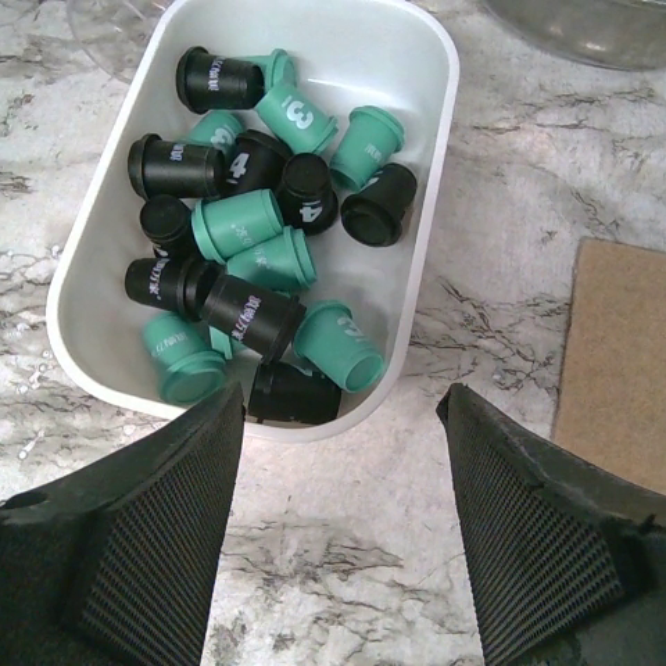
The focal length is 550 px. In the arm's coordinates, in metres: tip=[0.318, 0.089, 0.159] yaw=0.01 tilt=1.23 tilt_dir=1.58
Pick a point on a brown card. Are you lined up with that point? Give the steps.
Brown card: pixel (659, 350)
Where the gripper would land if it went straight down: (344, 466)
Offset right in the picture ≈ 0.173 m
Offset up in the picture ≈ 0.059 m
Picture right, in the arm's axes = (cos(yaw), sin(yaw)) = (cos(0.01), sin(0.01)) = (1.000, 0.010)
Picture up, in the arm's axes = (-sin(yaw), cos(yaw)) = (-0.010, 1.000)
Move = offset right × picture right + offset up × picture up = 0.173 × (1.000, 0.010) + 0.059 × (-0.010, 1.000) = (0.172, 0.061) m
Goal = tip + move = (0.318, 0.089) + (0.172, 0.061) = (0.490, 0.150) m
Distance to move = √(0.172² + 0.061²) = 0.182 m
Lined up (within 0.02 m)? 0.182 ≥ 0.02, so no
